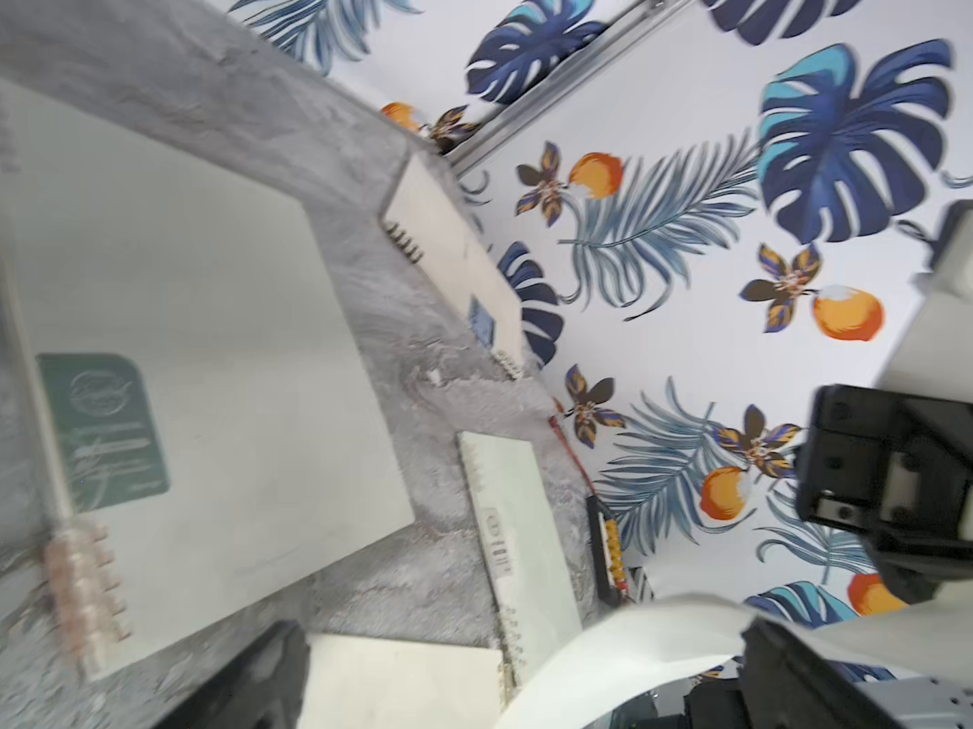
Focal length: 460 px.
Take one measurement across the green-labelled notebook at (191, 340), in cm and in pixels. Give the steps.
Real span ≈ 19.3 cm
Opposite edges: (38, 376), (338, 306)
Span in pixels = √((338 - 38)² + (376 - 306)²) = 308 px
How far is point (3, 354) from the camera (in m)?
0.186
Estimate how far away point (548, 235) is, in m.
0.770
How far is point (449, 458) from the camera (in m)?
0.429
